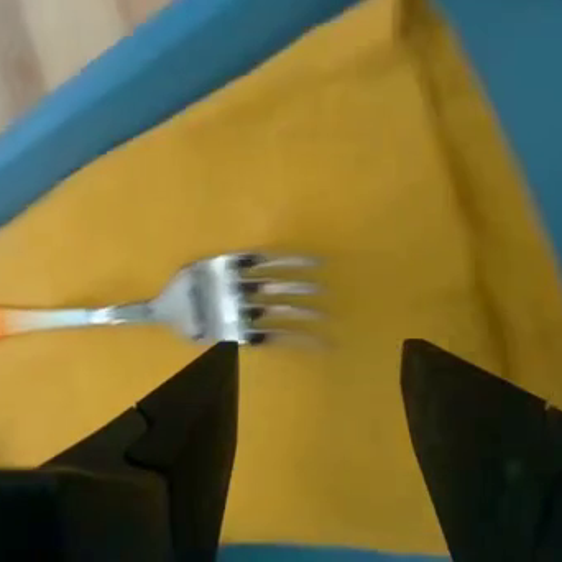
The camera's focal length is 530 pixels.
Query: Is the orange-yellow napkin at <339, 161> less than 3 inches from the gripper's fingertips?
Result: yep
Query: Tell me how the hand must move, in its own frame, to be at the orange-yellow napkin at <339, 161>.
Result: 0.2 inches to the right / 1.5 inches up / 0.6 inches forward
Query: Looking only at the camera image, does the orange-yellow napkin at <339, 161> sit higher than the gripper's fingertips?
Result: yep
